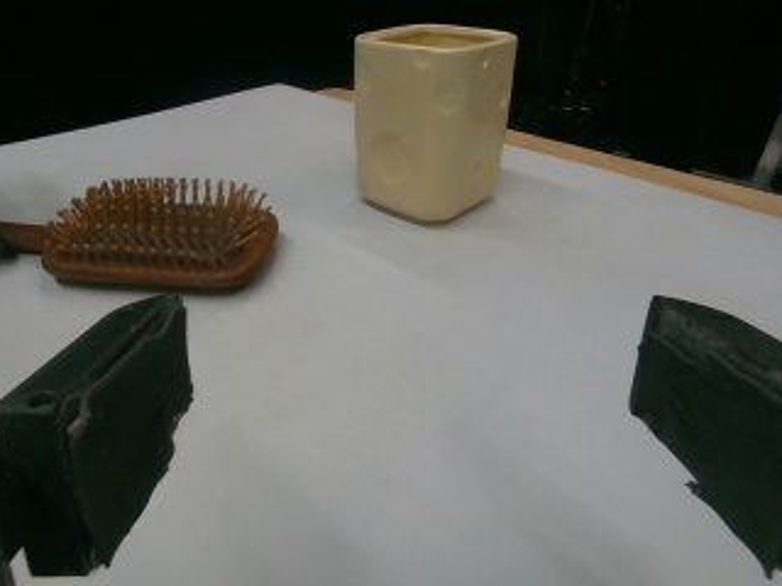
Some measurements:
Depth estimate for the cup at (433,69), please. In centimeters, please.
Approximately 29.3 centimeters

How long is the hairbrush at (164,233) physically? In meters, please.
Approximately 0.171 meters

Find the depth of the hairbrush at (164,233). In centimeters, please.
Approximately 29.8 centimeters

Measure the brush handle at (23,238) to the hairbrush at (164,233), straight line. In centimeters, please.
Approximately 10.0 centimeters

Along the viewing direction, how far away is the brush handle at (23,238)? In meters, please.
Approximately 0.324 meters

